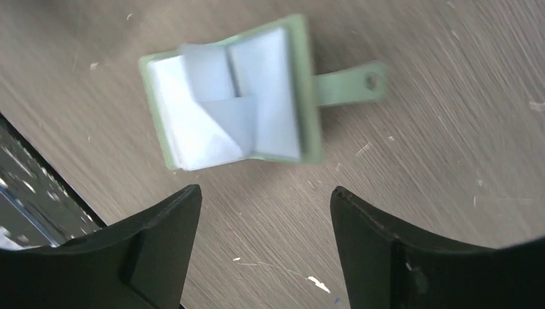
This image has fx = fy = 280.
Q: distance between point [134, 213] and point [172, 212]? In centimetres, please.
21.6 centimetres
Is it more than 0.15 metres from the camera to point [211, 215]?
yes
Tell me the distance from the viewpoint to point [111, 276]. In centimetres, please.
6.7 centimetres
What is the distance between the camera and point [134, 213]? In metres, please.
0.293 metres
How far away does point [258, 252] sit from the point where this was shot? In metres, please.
0.287 metres
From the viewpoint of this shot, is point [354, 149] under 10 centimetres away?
no
